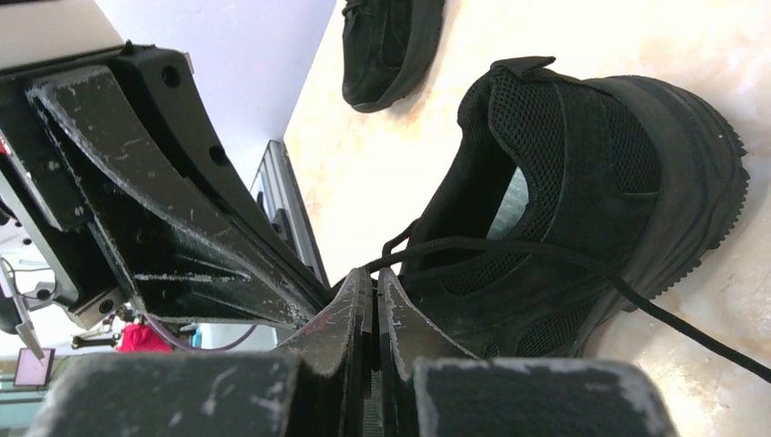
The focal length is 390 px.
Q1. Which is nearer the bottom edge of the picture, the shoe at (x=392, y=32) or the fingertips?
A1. The fingertips.

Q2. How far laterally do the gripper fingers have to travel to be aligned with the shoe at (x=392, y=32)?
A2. 11 millimetres to the right.

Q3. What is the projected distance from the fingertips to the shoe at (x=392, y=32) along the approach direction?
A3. 280 millimetres.

